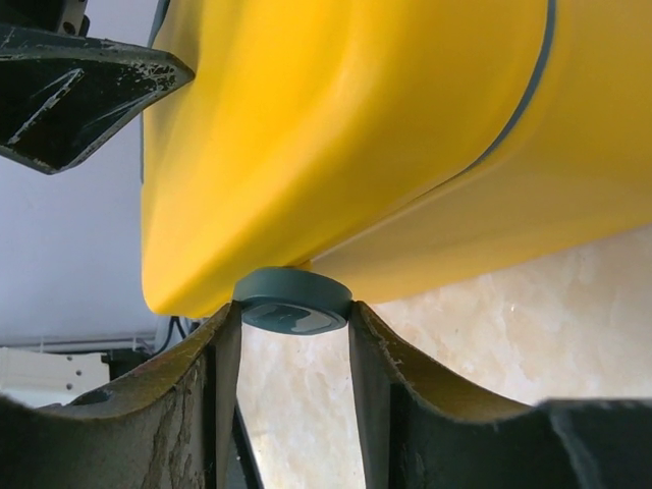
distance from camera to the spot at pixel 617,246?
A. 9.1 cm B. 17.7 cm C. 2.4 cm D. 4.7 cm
B
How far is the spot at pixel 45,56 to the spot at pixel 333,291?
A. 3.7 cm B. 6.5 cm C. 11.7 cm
C
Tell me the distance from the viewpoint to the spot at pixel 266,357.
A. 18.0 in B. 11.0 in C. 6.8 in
A
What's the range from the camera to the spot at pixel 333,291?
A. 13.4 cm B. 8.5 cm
A
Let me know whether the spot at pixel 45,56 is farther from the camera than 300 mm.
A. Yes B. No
B
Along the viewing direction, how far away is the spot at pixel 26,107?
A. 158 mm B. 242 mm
A
